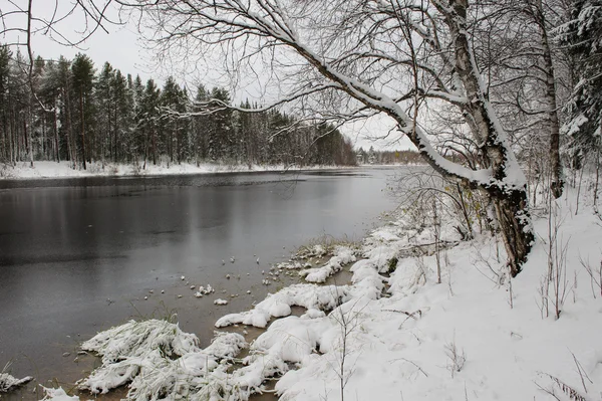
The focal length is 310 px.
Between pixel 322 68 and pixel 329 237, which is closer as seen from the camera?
pixel 322 68

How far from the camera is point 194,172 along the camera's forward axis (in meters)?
44.6

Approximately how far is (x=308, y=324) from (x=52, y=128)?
46.8 m

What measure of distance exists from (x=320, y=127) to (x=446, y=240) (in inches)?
147

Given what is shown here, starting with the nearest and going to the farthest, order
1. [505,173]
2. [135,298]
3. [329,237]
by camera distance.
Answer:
[505,173] → [135,298] → [329,237]

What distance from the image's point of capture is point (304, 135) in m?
5.77

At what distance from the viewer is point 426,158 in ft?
11.9

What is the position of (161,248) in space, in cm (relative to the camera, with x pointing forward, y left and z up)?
(962, 428, -147)

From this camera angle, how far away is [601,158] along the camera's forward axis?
741 centimetres

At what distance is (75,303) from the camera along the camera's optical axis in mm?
6059

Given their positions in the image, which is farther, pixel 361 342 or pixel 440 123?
pixel 440 123

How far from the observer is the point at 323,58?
3.39 meters

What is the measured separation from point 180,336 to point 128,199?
16.7 m

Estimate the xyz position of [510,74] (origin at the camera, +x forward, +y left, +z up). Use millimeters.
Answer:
(7066, -4705, 2821)

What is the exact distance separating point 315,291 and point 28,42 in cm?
517

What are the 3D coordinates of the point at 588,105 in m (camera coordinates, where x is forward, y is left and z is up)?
(6.79, -6.22, 2.06)

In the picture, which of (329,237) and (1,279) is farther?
(329,237)

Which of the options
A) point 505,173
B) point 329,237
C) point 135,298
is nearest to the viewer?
point 505,173

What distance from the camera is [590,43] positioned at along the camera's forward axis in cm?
629

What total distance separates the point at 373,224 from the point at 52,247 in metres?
11.2

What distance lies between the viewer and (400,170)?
8.98 m

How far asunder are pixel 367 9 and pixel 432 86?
1472mm

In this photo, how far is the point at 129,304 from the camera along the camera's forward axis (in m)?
6.02
